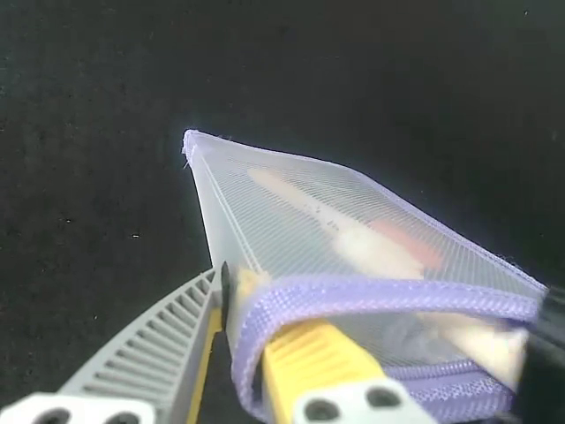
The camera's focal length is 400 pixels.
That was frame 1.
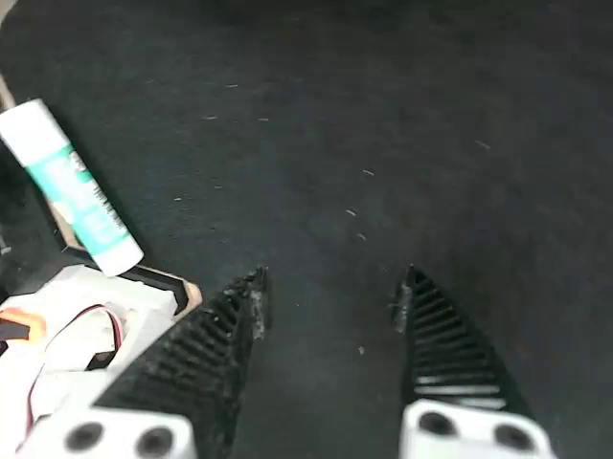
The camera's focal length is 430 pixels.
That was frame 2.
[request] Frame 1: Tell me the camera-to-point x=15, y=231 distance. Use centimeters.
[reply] Around 27.3 cm.
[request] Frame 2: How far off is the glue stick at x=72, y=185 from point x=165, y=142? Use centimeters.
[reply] It comes to 4.3 cm.
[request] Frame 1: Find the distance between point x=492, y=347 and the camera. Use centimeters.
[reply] Around 12.2 cm.
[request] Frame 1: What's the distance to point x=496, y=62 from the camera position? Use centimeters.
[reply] Its depth is about 33.3 cm.
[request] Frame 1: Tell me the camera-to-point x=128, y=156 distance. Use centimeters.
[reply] 28.9 cm or so.
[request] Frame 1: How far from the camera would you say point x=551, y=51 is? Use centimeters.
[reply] Somewhere near 34.1 cm.
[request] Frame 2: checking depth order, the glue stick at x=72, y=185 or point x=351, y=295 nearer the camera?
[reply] Should be the glue stick at x=72, y=185.
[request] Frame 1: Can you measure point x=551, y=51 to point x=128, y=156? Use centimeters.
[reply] Roughly 35.9 cm.
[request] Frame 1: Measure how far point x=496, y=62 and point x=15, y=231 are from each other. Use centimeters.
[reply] 39.0 cm
